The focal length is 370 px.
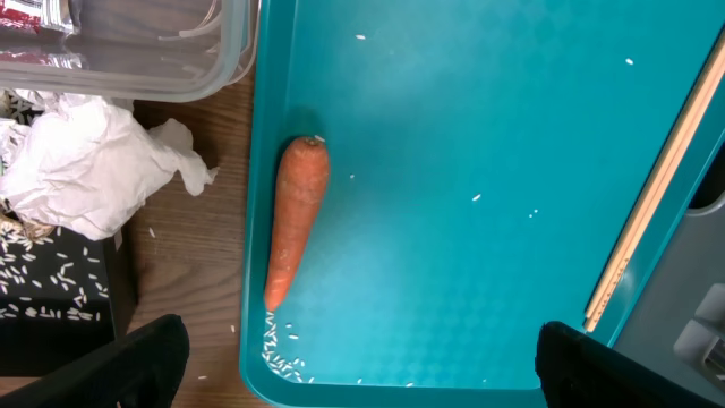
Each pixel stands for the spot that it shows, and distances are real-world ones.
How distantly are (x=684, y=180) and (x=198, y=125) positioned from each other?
0.331 m

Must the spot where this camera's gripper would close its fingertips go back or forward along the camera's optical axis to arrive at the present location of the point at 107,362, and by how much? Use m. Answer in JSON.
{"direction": "back", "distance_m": 0.028}

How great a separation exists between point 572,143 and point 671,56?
77mm

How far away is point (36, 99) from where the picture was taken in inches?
6.44

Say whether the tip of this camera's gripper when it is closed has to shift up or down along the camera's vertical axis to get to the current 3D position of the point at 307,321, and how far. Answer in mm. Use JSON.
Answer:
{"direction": "down", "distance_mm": 56}

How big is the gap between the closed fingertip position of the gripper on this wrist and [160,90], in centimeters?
10.4

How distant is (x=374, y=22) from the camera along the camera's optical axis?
0.676 ft

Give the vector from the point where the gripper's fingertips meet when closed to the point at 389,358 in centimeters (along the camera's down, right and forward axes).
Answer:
(9.4, 2.3, 21.1)

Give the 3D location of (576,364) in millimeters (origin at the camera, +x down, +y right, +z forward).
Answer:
(35, 46, 79)

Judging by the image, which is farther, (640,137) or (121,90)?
(640,137)

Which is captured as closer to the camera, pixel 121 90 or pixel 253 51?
pixel 121 90

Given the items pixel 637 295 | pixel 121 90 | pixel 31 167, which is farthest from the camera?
pixel 637 295

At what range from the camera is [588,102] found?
236mm

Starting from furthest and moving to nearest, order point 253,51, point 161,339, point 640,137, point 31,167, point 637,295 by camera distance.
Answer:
point 637,295, point 640,137, point 253,51, point 31,167, point 161,339

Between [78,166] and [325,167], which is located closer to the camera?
[78,166]

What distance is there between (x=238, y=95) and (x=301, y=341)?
0.189m

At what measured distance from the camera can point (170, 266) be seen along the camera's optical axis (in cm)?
25.8

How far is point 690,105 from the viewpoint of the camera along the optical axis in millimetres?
243

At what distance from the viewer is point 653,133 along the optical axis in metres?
0.250

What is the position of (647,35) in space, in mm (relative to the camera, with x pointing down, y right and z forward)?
(-104, 175, 224)

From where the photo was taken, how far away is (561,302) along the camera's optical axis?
0.987 ft

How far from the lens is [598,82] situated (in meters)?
0.232

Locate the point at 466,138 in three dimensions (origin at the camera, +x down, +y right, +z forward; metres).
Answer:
(-0.043, 0.066, 0.238)

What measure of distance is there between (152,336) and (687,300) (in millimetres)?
333

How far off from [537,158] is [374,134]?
11.3cm

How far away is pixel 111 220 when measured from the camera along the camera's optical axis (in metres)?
0.182

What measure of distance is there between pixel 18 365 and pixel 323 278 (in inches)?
8.08
